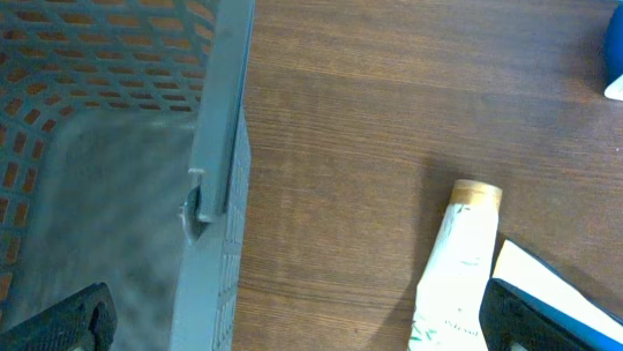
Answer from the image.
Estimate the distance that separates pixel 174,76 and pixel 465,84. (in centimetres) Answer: 34.0cm
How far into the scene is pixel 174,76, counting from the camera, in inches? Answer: 13.9in
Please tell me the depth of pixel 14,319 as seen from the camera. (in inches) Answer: 14.4in
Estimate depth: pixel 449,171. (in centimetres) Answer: 44.0cm
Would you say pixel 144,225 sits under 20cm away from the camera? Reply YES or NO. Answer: NO
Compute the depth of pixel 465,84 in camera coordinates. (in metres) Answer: 0.465m
